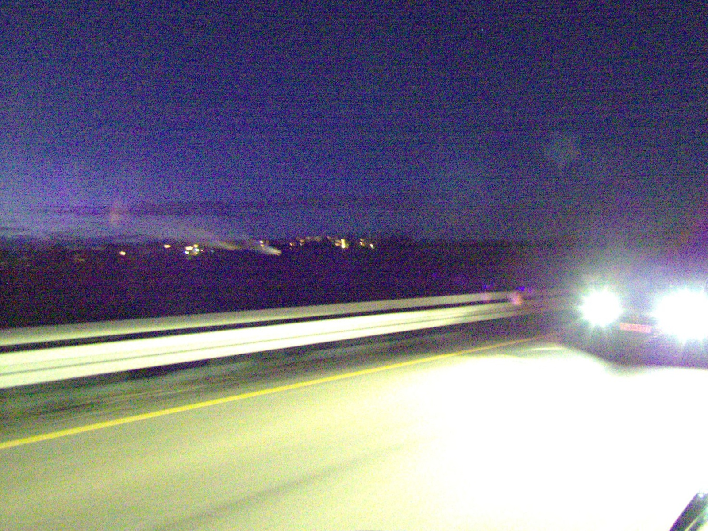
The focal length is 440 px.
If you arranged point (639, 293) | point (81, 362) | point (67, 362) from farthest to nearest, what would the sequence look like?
1. point (67, 362)
2. point (81, 362)
3. point (639, 293)

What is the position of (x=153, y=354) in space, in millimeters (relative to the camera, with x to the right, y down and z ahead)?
(-29105, 12441, 65406)

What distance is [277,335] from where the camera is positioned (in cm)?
5077

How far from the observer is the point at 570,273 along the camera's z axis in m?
63.8

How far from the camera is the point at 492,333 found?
9297mm

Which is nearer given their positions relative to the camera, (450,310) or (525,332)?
(450,310)

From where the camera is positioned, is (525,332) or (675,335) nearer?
(675,335)

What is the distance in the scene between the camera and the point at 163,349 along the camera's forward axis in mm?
67130

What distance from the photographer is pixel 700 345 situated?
681 cm

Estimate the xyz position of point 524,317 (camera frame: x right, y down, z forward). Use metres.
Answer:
(4.21, 1.24, 10.70)

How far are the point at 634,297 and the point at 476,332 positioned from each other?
3.07 m

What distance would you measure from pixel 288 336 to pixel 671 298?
145ft

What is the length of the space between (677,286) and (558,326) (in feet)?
8.42

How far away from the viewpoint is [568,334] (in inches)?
355

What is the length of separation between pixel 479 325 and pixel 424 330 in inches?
46.2

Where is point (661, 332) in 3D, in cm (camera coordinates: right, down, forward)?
(509, 107, 707)

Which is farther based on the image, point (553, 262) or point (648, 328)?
point (553, 262)

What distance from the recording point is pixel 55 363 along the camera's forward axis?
265ft

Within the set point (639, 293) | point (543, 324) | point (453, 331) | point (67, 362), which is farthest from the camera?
point (67, 362)

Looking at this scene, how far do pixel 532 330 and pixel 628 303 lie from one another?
2.47 m

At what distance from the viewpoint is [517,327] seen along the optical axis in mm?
10245

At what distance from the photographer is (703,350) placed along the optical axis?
276 inches

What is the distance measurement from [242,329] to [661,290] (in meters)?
7.57
